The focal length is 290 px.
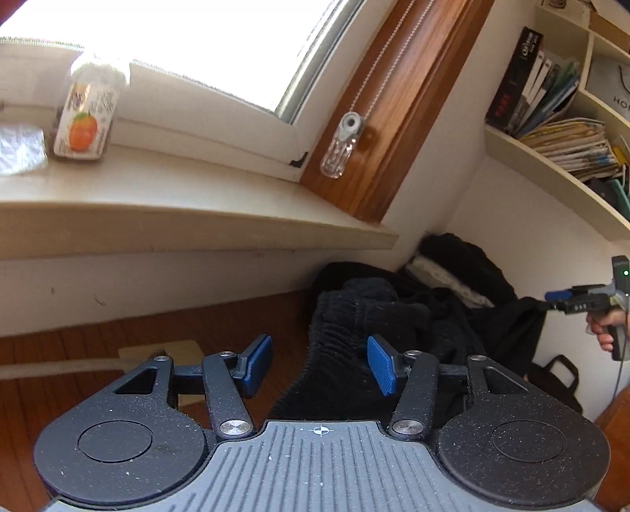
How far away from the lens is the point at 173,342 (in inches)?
8.23

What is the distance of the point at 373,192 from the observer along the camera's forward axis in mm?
372

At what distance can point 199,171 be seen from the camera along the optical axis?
0.776ft

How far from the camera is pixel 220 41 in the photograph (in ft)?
0.760

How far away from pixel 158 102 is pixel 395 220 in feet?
1.431

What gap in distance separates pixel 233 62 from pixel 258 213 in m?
0.206

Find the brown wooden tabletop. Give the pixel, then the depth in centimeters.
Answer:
[138, 335], 19.3 centimeters

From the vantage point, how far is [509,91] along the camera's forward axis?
21.99 inches

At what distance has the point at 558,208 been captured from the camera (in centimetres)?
73.0

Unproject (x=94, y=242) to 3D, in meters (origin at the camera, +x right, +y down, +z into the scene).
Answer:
(-0.112, -0.013, 0.114)

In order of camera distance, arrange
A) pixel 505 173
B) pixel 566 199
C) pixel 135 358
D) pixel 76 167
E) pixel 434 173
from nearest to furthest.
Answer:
pixel 76 167 < pixel 135 358 < pixel 434 173 < pixel 566 199 < pixel 505 173

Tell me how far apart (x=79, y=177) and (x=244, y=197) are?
0.131 m

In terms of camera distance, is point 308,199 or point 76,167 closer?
point 76,167

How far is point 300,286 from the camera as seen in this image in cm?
39.1

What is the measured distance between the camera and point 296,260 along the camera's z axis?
353 millimetres

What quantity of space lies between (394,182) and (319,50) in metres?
0.212

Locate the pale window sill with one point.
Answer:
(177, 205)

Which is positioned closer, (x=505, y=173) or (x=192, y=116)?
(x=192, y=116)

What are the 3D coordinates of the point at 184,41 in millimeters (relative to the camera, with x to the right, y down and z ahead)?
(-137, -226, 204)
